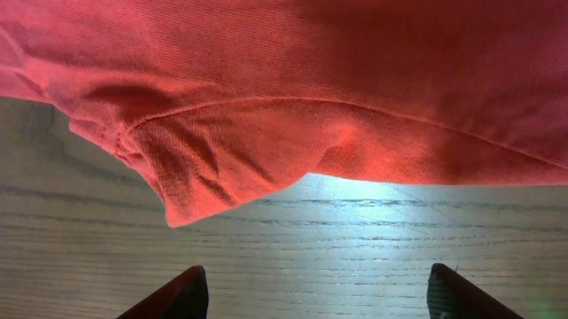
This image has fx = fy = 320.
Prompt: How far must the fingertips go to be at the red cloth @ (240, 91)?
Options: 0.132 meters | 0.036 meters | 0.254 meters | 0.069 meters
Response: 0.069 meters

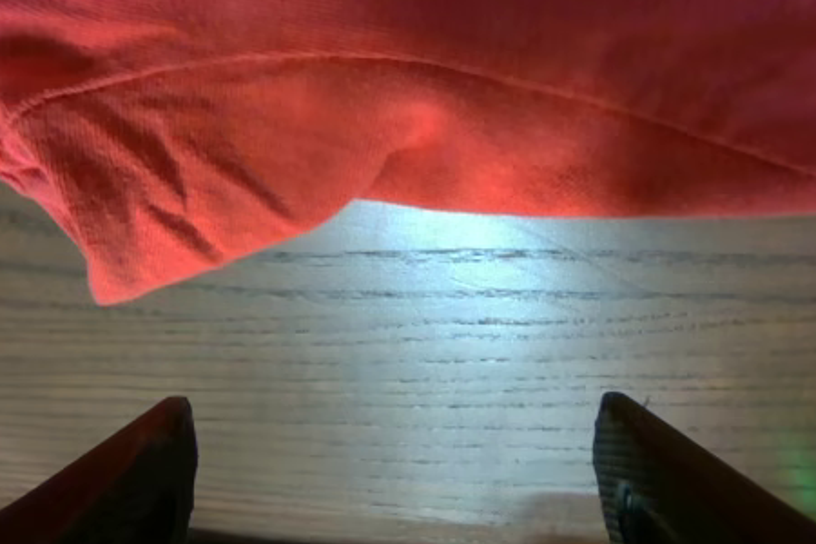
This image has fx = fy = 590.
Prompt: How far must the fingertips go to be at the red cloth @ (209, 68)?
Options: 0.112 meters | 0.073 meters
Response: 0.073 meters

